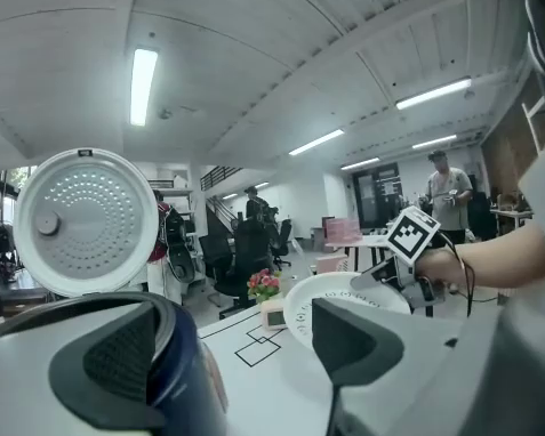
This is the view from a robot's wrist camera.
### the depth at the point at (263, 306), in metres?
0.468 metres

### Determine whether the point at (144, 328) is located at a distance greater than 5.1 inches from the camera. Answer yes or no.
No

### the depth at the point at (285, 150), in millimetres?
4363 millimetres

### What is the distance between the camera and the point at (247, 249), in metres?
2.052 metres

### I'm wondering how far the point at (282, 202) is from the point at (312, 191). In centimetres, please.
98.3 centimetres

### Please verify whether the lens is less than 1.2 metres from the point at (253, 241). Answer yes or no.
No

